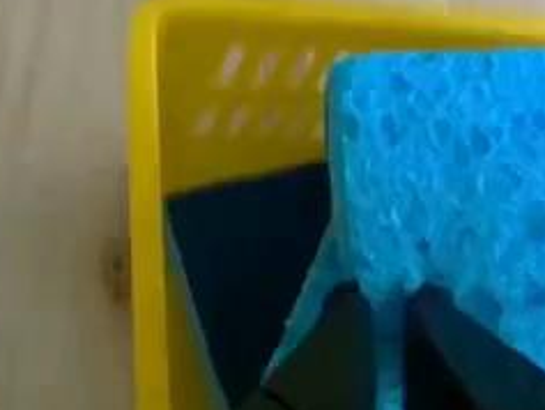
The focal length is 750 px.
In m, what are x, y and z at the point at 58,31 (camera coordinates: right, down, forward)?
(-0.049, -0.040, 0.176)

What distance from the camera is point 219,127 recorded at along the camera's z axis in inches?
6.76

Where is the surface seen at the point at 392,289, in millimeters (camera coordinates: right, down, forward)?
(17, 12, 106)

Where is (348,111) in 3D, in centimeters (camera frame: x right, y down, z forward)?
(1.1, -1.4, 10.9)

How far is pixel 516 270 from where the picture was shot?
109 mm

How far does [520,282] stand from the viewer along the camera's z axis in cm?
10.9

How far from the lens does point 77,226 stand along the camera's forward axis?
171 mm

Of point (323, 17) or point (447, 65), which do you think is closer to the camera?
point (447, 65)

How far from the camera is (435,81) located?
0.361ft

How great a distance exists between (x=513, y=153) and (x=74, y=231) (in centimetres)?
10.1

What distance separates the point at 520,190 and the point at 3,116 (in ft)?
0.38

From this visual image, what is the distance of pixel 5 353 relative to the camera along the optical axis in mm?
163

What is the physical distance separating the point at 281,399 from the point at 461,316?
0.103ft

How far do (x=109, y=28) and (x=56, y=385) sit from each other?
0.08 m

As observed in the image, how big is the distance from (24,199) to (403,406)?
0.336 feet

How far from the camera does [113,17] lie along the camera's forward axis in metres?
0.18

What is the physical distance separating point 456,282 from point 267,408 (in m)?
0.05

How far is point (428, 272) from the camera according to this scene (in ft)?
0.35

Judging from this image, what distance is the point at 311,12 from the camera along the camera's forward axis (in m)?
0.16

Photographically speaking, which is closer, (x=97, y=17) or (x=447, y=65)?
(x=447, y=65)
